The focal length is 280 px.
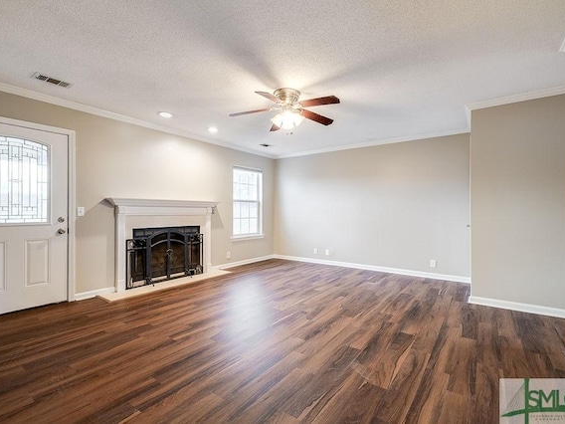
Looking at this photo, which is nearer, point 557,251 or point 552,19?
point 552,19

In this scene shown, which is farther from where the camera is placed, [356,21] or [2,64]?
[2,64]

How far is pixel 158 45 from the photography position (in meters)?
2.39

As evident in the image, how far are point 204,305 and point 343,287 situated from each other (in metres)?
2.11

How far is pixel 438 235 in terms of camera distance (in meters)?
4.91

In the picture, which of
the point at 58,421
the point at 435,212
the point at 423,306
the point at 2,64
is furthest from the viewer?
the point at 435,212

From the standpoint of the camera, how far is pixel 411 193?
5184 millimetres

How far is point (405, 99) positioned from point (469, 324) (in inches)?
105

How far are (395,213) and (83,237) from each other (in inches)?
201

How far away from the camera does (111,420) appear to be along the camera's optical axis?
1611 millimetres

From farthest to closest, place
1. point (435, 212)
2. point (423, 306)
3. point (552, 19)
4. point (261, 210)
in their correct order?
1. point (261, 210)
2. point (435, 212)
3. point (423, 306)
4. point (552, 19)

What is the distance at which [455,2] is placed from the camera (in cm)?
182

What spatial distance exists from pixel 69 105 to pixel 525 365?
5537 millimetres

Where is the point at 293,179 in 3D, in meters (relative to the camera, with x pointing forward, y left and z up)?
(6.77, -0.29, 0.78)

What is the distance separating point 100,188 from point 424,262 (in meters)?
5.41

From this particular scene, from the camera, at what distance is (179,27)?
84.5 inches

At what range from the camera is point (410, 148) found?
17.0 feet

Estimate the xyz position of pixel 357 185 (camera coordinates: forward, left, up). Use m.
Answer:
(5.81, -1.57, 0.55)

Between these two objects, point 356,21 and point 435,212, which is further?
point 435,212

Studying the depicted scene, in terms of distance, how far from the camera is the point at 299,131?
491 cm

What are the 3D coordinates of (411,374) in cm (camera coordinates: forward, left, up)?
(203, -94, -119)

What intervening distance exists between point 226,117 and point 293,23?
7.71 feet

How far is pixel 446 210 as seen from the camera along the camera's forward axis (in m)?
4.83
